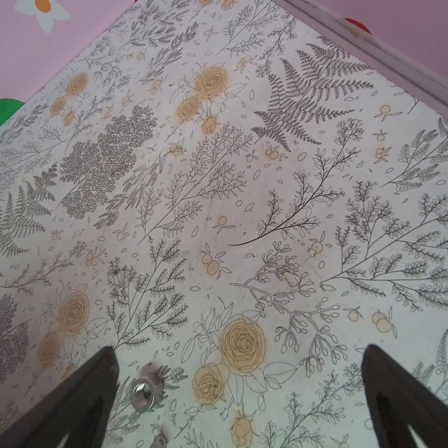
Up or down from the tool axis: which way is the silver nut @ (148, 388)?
down
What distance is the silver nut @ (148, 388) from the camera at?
about 217 mm
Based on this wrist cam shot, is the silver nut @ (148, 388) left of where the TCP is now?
yes
